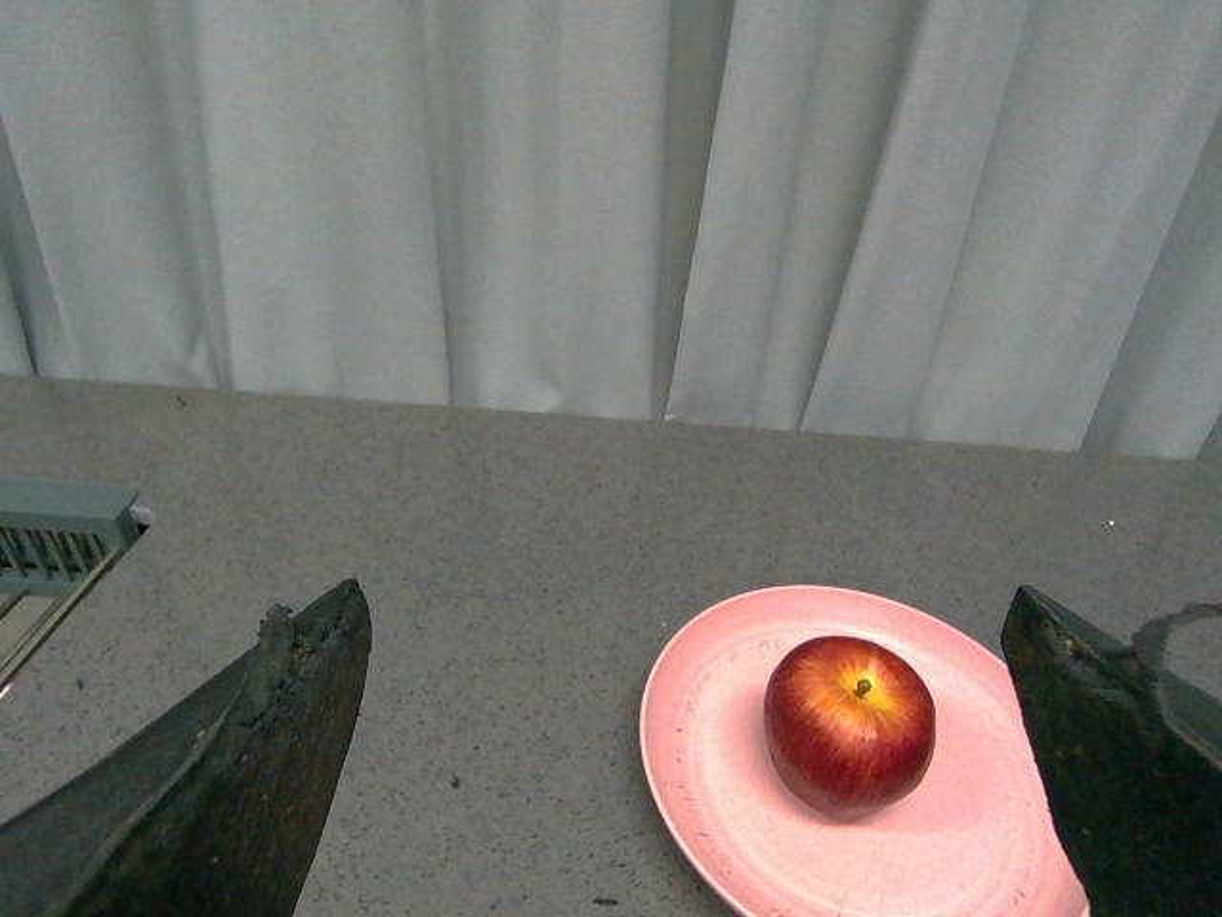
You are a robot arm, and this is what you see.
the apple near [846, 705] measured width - 7.7 centimeters.
